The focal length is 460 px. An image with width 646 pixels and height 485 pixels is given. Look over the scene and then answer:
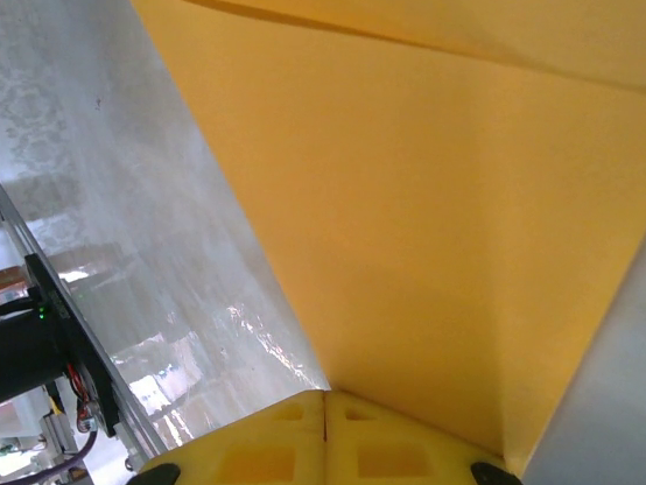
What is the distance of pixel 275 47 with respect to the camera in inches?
2.82

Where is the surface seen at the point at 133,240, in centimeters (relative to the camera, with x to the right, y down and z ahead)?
(-7.1, -0.1, 17.2)

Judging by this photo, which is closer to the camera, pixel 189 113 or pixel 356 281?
pixel 356 281

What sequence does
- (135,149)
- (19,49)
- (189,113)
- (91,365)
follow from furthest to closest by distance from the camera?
(91,365) > (19,49) > (135,149) > (189,113)

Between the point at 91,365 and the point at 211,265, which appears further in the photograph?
the point at 91,365

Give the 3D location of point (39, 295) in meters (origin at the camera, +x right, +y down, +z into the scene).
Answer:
(-0.257, 0.048, 0.410)

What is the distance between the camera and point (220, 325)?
131mm

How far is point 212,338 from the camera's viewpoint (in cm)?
14.0

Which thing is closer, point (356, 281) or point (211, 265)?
point (356, 281)

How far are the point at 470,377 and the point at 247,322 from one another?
66 millimetres

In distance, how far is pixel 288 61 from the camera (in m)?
0.07

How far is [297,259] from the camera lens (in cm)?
8.6

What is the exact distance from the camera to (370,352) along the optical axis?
3.11 inches

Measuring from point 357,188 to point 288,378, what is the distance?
5.9 centimetres

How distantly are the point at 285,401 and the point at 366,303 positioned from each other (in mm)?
25

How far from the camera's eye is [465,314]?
60 millimetres

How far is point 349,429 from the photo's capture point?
0.240 feet

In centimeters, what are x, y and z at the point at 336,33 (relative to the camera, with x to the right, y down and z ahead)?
(0.2, -2.8, 6.2)

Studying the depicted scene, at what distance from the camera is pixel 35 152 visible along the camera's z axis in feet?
0.90

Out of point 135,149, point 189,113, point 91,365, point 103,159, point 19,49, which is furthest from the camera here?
point 91,365

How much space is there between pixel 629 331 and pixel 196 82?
0.276 ft

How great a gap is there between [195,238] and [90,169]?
0.09 metres

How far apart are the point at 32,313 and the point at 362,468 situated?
39.5 cm
